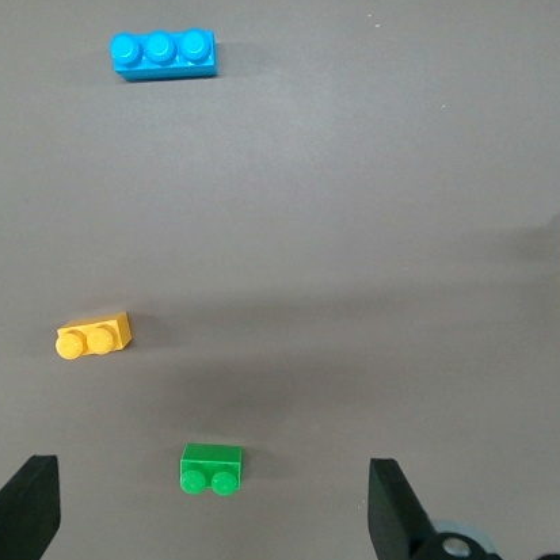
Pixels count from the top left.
Which piece, right or left, would the green brick at (208, 465) land in if the picture were sliced top to bottom at a point between the yellow block at (105, 334) and the green brick at (208, 465)?
Options: left | right
right
Suppose each object is pasted where the other one was. Is the yellow block at (105, 334) now to the left or right of the green brick at (208, 465)?
Options: right | left
right
If the image were cropped to keep only x >= width / 2, would the blue brick at (162, 54) be cut out?
Options: no | yes
yes
